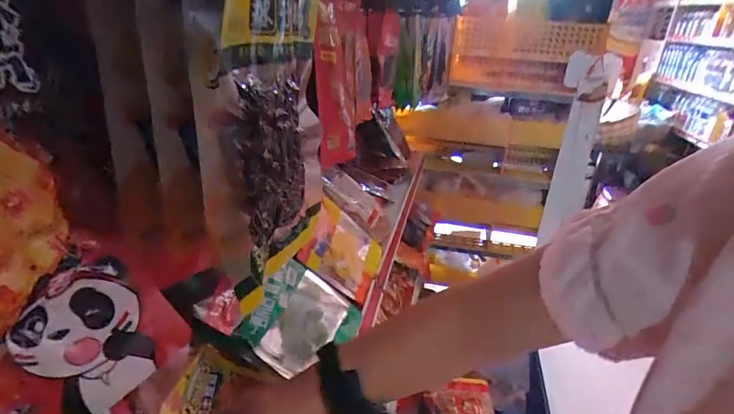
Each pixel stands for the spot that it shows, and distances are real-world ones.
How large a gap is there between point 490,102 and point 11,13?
58.04 inches

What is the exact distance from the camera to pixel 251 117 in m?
0.262

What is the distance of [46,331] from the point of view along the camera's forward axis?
0.631ft

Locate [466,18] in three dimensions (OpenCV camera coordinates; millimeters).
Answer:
(332, -626, 1413)

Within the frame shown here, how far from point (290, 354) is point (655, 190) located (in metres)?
0.484

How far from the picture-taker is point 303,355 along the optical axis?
0.590m

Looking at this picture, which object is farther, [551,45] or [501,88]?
[501,88]

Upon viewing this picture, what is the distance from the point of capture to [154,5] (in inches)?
8.59

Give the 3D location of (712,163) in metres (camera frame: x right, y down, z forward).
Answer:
(0.176, -0.022, 0.216)

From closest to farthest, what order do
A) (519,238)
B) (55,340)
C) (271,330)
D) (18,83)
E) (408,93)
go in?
1. (18,83)
2. (55,340)
3. (271,330)
4. (408,93)
5. (519,238)

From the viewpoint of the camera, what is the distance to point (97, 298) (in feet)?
0.700

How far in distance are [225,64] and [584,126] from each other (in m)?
1.583

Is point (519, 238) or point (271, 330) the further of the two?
point (519, 238)

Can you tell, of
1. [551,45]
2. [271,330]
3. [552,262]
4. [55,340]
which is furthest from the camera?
[551,45]

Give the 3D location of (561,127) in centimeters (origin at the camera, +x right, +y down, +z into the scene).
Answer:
(74.4, -30.3, 161.6)

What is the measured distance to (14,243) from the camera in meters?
0.177

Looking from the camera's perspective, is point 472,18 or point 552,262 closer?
point 552,262

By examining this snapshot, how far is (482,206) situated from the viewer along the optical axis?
1705 mm

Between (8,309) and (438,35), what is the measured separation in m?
1.425

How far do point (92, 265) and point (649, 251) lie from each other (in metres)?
0.288

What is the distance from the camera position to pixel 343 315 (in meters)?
0.664

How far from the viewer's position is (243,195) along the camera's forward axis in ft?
0.898

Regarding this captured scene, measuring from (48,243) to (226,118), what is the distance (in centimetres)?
10.9
